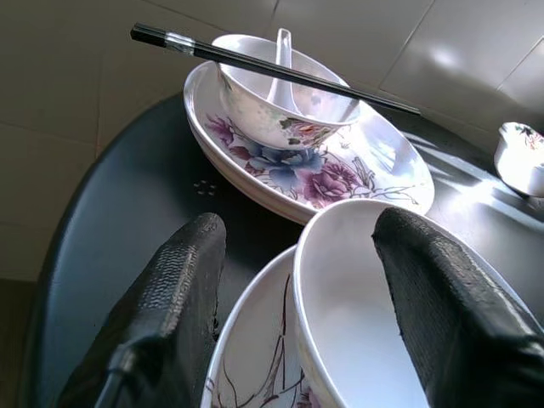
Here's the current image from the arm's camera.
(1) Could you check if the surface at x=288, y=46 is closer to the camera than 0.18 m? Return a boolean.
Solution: false
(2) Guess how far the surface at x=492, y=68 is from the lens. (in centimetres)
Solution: 53.7
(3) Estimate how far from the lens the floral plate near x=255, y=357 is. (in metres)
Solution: 0.139
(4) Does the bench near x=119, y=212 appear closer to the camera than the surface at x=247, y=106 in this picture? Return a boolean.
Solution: true
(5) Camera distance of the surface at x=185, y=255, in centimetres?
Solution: 7.2
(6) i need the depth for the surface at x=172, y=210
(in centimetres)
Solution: 21.0
